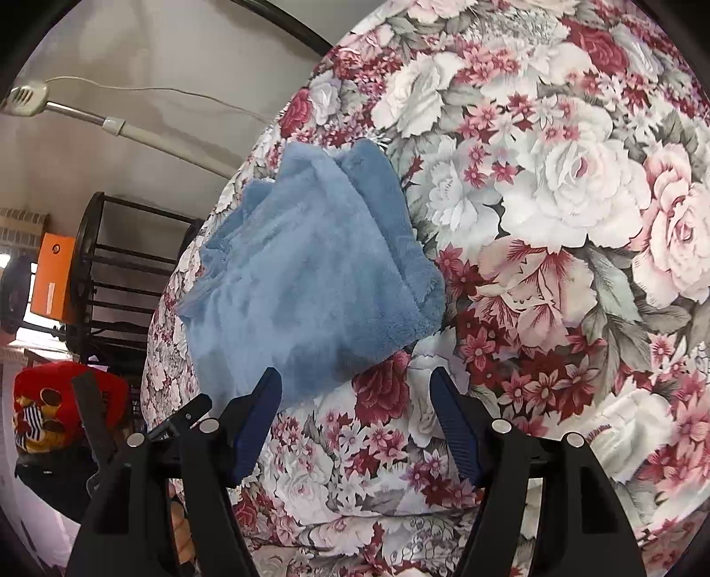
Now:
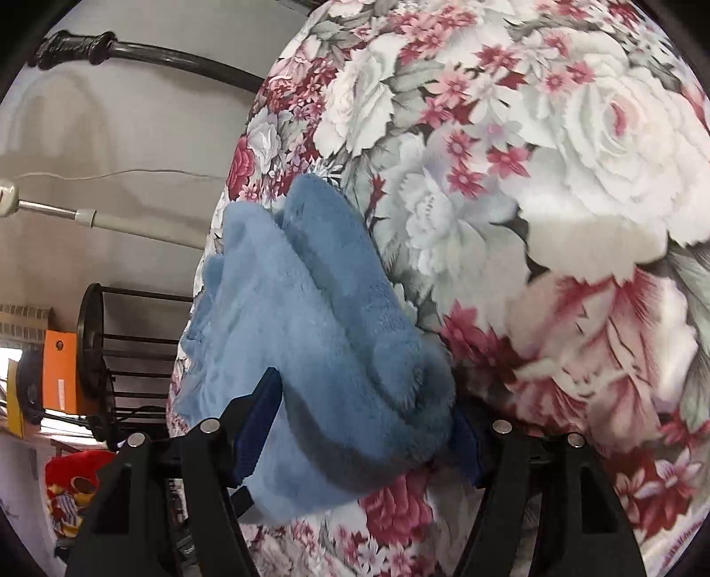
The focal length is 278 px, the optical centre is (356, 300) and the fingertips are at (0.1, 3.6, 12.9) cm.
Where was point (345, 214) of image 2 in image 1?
[391, 174]
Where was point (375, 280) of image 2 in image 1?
[404, 221]
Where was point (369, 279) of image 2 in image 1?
[401, 220]
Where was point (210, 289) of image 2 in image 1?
[244, 207]
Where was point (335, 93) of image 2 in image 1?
[396, 83]
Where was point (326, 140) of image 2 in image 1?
[381, 116]
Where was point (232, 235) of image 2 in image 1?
[290, 167]
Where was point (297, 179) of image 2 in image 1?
[353, 138]
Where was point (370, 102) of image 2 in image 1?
[424, 102]
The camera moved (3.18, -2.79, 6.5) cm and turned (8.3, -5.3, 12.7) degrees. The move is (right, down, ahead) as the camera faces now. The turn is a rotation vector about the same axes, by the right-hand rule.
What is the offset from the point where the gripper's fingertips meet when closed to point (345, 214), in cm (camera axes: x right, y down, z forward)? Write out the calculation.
In image 1: (391, 174)
Lens distortion: small
With the camera's turn undone = (391, 174) rotated by (-8.3, 5.3, -12.7) degrees = (391, 211)
Disparity in x = 391 - 345 = 46 px
Pixels from centre = 391 - 356 = 35 px
Depth = (focal length * move right - pixels from centre * move ahead) / disparity = (278 * 3.18 - 35 * 6.5) / 46 = (884.04 - 227.5) / 46 = 656.54 / 46 = 14.3 cm
Right of the camera ~ -0.6 cm
Down from the camera ~ -4.6 cm
Offset = (right, down, depth) - fingertips = (-0.6, -4.6, 14.3) - (0.1, 3.6, 12.9) = (-0.7, -8.2, 1.4) cm
Between the fingers? no
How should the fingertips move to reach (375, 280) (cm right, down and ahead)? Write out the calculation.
In image 1: (404, 221)
Lens distortion: small
With the camera's turn undone = (404, 221) rotated by (-8.3, 5.3, -12.7) degrees = (415, 251)
Disparity in x = 415 - 375 = 40 px
Pixels from centre = 415 - 356 = 59 px
Depth = (focal length * move right - pixels from centre * move ahead) / disparity = (278 * 3.18 - 59 * 6.5) / 40 = (884.04 - 383.5) / 40 = 500.54 / 40 = 12.5 cm
Right of the camera = (x - centre x) * depth / focal length = (375 - 356) * 12.5 / 278 = 0.9 cm
Down from the camera = (y - centre y) * depth / focal length = (280 - 300) * 12.5 / 278 = -0.9 cm
Offset = (right, down, depth) - fingertips = (0.9, -0.9, 12.5) - (0.1, 3.6, 12.9) = (0.8, -4.5, -0.4) cm
Between the fingers? no
